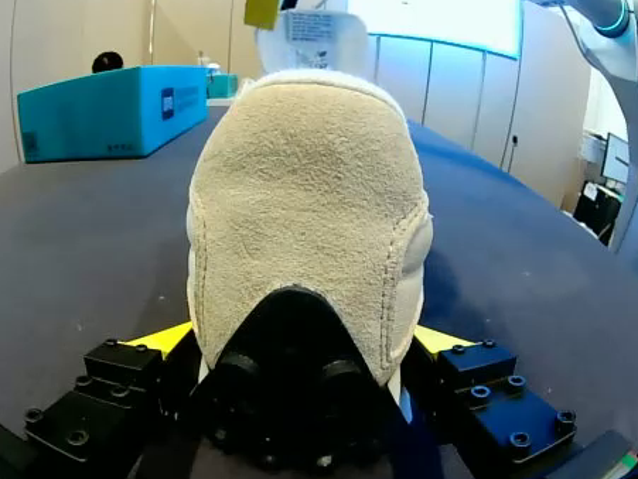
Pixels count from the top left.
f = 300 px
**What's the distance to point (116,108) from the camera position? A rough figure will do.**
33 cm

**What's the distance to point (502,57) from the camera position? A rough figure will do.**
120 cm

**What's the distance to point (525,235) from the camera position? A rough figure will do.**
27 cm

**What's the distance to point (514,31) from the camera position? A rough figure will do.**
108 cm

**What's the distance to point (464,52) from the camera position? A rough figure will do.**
165 cm

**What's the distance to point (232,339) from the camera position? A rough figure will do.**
7 cm

